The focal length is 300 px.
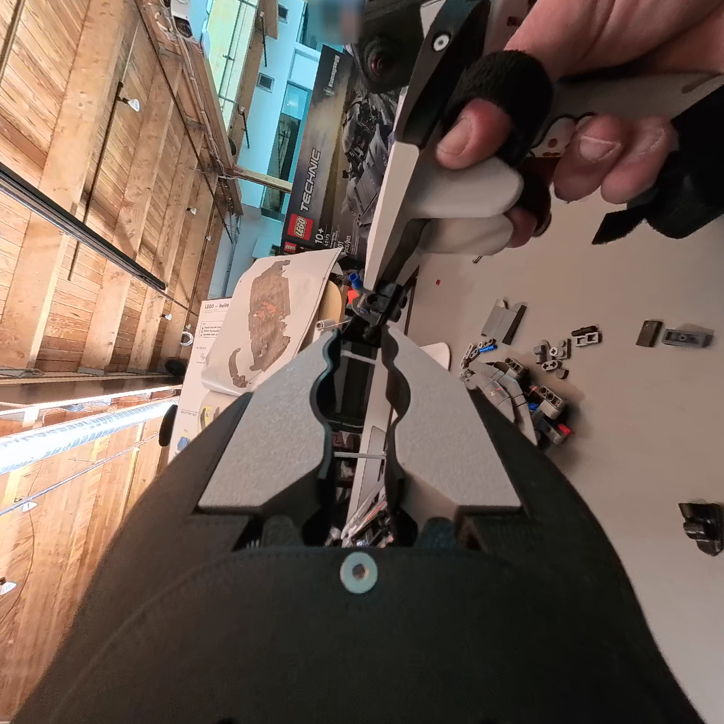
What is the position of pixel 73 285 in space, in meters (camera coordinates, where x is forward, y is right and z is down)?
(3.534, -3.354, -0.888)

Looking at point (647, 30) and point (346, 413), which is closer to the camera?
point (647, 30)

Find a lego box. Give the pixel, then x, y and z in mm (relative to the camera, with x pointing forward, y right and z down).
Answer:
(333, 157), at (555, -53, -375)

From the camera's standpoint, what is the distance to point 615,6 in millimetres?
103

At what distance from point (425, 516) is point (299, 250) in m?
0.545

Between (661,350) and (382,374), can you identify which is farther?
(382,374)

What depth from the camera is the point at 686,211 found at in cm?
13.9

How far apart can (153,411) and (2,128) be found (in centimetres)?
331.1

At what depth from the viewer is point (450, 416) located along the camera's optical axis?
0.084 m

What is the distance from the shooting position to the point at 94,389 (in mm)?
2938

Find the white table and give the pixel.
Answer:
[626, 431]

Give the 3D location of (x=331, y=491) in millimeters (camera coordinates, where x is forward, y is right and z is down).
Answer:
(77, -8, 33)

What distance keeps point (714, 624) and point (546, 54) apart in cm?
25.3

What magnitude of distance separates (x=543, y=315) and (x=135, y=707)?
12.30 inches

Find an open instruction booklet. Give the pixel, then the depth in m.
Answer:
(270, 325), 0.456 m

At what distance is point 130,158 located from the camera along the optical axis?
160.73 inches

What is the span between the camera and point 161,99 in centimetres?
421.9

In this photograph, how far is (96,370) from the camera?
397.4cm

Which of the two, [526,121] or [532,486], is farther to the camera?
[526,121]

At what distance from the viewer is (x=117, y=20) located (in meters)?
3.041
